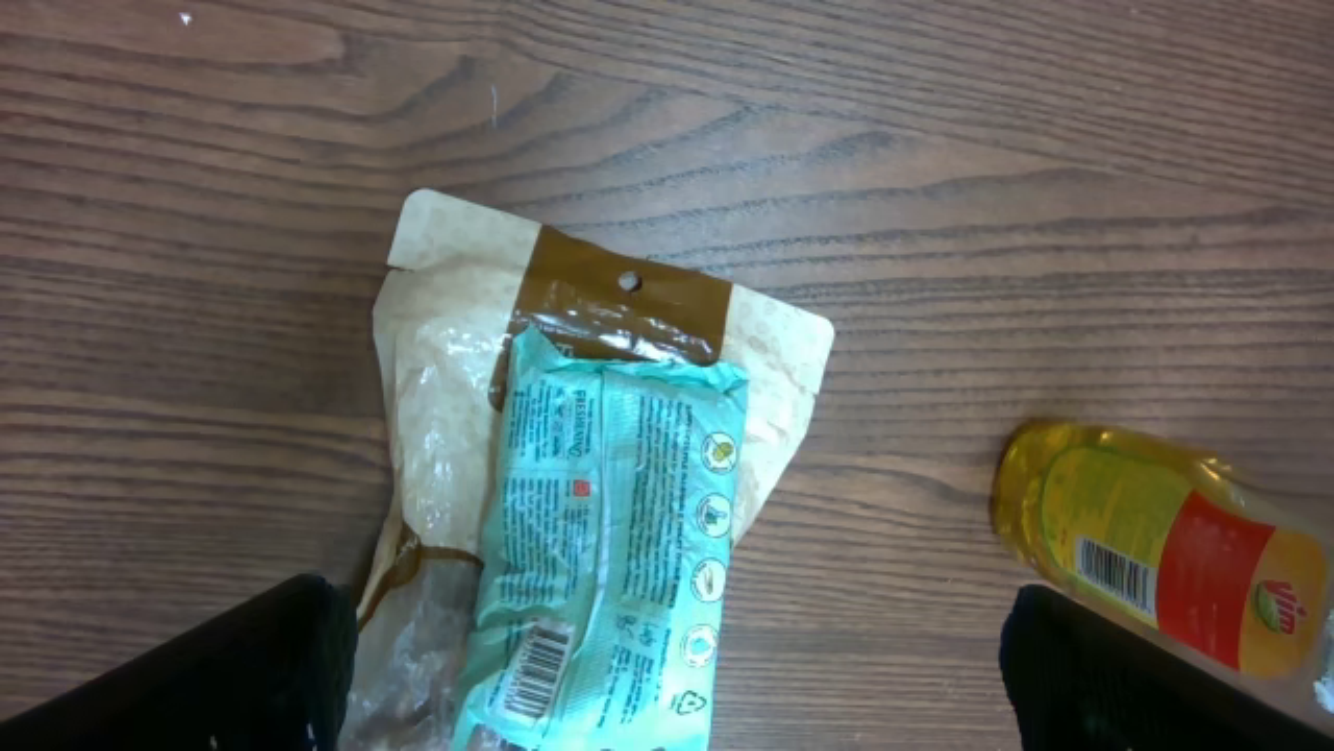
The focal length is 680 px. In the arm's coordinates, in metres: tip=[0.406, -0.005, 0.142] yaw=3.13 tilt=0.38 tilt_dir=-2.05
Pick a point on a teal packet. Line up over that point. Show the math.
Teal packet: pixel (586, 679)
Going straight down, the gripper lands at: (601, 447)
Gap right in the image ≈ -0.005 m
Gap up in the image ≈ -0.067 m
Image right, in the arm's axes = (cos(yaw), sin(yaw)) = (cos(3.13), sin(3.13)) = (-1.000, 0.012)
Image up, in the arm's axes = (-sin(yaw), cos(yaw)) = (-0.012, -1.000)
Move = gap right × image right + gap up × image up = -0.005 × (-1.000, 0.012) + (-0.067) × (-0.012, -1.000) = (0.006, 0.067) m
New position = tip + move = (0.406, -0.005) + (0.006, 0.067) = (0.412, 0.062) m
Length of the move = √(0.006² + 0.067²) = 0.067 m
Lined up before the move (within 0.02 m)? 0.067 ≥ 0.02, so no
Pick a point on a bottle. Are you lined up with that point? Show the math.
Bottle: pixel (1128, 514)
Going straight down, the gripper lands at: (601, 447)
Gap right in the image ≈ 0.173 m
Gap up in the image ≈ -0.025 m
Image right, in the arm's axes = (cos(yaw), sin(yaw)) = (cos(3.13), sin(3.13)) = (-1.000, 0.012)
Image up, in the arm's axes = (-sin(yaw), cos(yaw)) = (-0.012, -1.000)
Move = gap right × image right + gap up × image up = 0.173 × (-1.000, 0.012) + (-0.025) × (-0.012, -1.000) = (-0.173, 0.027) m
New position = tip + move = (0.406, -0.005) + (-0.173, 0.027) = (0.233, 0.022) m
Length of the move = √((-0.173)² + 0.027²) = 0.175 m
Lined up (within 0.02 m)? 0.175 ≥ 0.02, so no
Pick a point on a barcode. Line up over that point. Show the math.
Barcode: pixel (1122, 576)
Going straight down, the gripper lands at: (601, 447)
Gap right in the image ≈ 0.172 m
Gap up in the image ≈ -0.046 m
Image right, in the arm's axes = (cos(yaw), sin(yaw)) = (cos(3.13), sin(3.13)) = (-1.000, 0.012)
Image up, in the arm's axes = (-sin(yaw), cos(yaw)) = (-0.012, -1.000)
Move = gap right × image right + gap up × image up = 0.172 × (-1.000, 0.012) + (-0.046) × (-0.012, -1.000) = (-0.171, 0.048) m
New position = tip + move = (0.406, -0.005) + (-0.171, 0.048) = (0.235, 0.043) m
Length of the move = √((-0.171)² + 0.048²) = 0.178 m
Lined up before the move (within 0.02 m)? 0.178 ≥ 0.02, so no
